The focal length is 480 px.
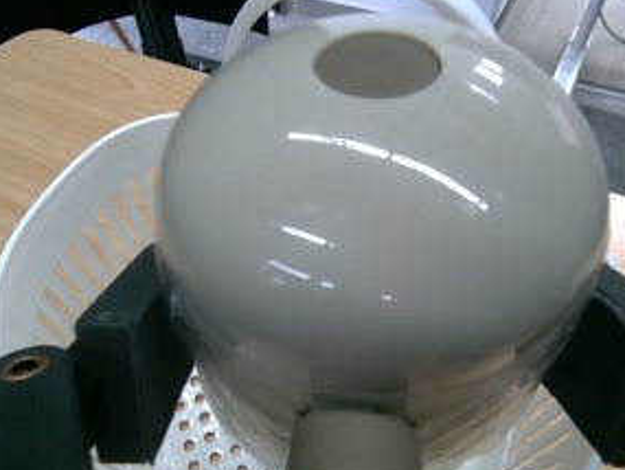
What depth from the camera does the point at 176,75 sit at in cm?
36.9

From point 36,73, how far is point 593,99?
153.7 cm

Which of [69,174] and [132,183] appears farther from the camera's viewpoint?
[132,183]

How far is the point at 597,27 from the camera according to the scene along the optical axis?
1.680m

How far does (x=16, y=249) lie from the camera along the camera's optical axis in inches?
5.07

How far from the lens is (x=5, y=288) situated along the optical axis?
121mm

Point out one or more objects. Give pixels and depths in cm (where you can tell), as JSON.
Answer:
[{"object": "white slotted plastic basket", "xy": [60, 262], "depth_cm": 14.8}, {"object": "glossy cream round ceramic pot", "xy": [380, 238]}]

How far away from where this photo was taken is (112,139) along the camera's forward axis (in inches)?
6.26

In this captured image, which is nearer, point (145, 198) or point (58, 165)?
point (145, 198)

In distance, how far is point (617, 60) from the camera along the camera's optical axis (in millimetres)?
1546

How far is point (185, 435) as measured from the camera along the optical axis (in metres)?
0.185

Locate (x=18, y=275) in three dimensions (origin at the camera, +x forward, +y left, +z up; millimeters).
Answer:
(127, 78, -11)

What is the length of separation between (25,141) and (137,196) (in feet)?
0.663

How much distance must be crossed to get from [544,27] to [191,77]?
69.08 inches

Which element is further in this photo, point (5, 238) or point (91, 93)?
point (91, 93)

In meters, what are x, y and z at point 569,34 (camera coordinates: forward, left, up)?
(1.673, -0.911, 0.713)

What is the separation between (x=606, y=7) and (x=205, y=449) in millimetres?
2138

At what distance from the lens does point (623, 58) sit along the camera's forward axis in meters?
1.552
